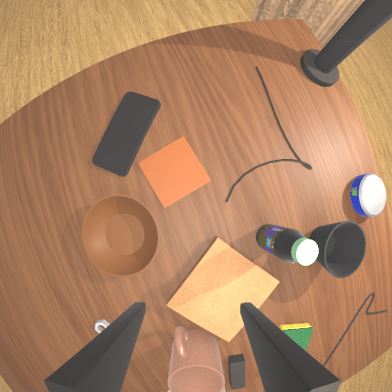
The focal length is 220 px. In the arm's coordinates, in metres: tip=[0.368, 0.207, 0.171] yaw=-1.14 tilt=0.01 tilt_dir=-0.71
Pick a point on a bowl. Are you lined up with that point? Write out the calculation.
Bowl: pixel (120, 235)
Where the gripper would land: (192, 247)
Offset right in the picture ≈ -0.117 m
Offset up in the picture ≈ 0.016 m
Picture right, in the arm's axes = (cos(yaw), sin(yaw)) = (cos(-1.14), sin(-1.14)) = (0.418, -0.909)
Picture up, in the arm's axes = (-sin(yaw), cos(yaw)) = (0.909, 0.418)
Move = offset right × picture right + offset up × picture up = -0.117 × (0.418, -0.909) + 0.016 × (0.909, 0.418) = (-0.034, 0.113) m
Goal = tip + move = (0.368, 0.207) + (-0.034, 0.113) = (0.334, 0.320) m
Distance to move = √((-0.034)² + 0.113²) = 0.118 m
Lined up (within 0.02 m)? 0.118 ≥ 0.02, so no
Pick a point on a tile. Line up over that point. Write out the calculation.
Tile: pixel (174, 172)
Where the gripper would land: (192, 247)
Offset right in the picture ≈ -0.029 m
Offset up in the picture ≈ 0.120 m
Picture right, in the arm's axes = (cos(yaw), sin(yaw)) = (cos(-1.14), sin(-1.14)) = (0.418, -0.909)
Picture up, in the arm's axes = (-sin(yaw), cos(yaw)) = (0.909, 0.418)
Move = offset right × picture right + offset up × picture up = -0.029 × (0.418, -0.909) + 0.120 × (0.909, 0.418) = (0.097, 0.077) m
Goal = tip + move = (0.368, 0.207) + (0.097, 0.077) = (0.465, 0.284) m
Distance to move = √(0.097² + 0.077²) = 0.124 m
Lined up before moving (within 0.02 m)? 0.124 ≥ 0.02, so no
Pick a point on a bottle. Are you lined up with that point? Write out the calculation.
Bottle: pixel (287, 244)
Where the gripper would land: (192, 247)
Offset right in the picture ≈ 0.113 m
Offset up in the picture ≈ 0.022 m
Picture right, in the arm's axes = (cos(yaw), sin(yaw)) = (cos(-1.14), sin(-1.14)) = (0.418, -0.909)
Picture up, in the arm's axes = (-sin(yaw), cos(yaw)) = (0.909, 0.418)
Move = offset right × picture right + offset up × picture up = 0.113 × (0.418, -0.909) + 0.022 × (0.909, 0.418) = (0.067, -0.094) m
Goal = tip + move = (0.368, 0.207) + (0.067, -0.094) = (0.435, 0.113) m
Distance to move = √(0.067² + (-0.094)²) = 0.115 m
Lined up (within 0.02 m)? 0.115 ≥ 0.02, so no
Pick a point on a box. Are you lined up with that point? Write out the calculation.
Box: pixel (221, 290)
Where the gripper would land: (192, 247)
Offset right in the picture ≈ 0.047 m
Offset up in the picture ≈ -0.067 m
Picture right, in the arm's axes = (cos(yaw), sin(yaw)) = (cos(-1.14), sin(-1.14)) = (0.418, -0.909)
Picture up, in the arm's axes = (-sin(yaw), cos(yaw)) = (0.909, 0.418)
Move = offset right × picture right + offset up × picture up = 0.047 × (0.418, -0.909) + (-0.067) × (0.909, 0.418) = (-0.041, -0.071) m
Goal = tip + move = (0.368, 0.207) + (-0.041, -0.071) = (0.327, 0.136) m
Distance to move = √((-0.041)² + (-0.071)²) = 0.082 m
Lined up (within 0.02 m)? 0.082 ≥ 0.02, so no
